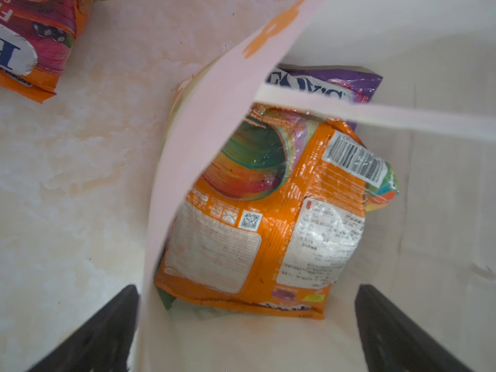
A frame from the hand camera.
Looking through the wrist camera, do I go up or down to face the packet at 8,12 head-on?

up

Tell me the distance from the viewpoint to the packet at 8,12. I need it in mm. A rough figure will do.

182

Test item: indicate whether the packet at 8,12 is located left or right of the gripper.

left

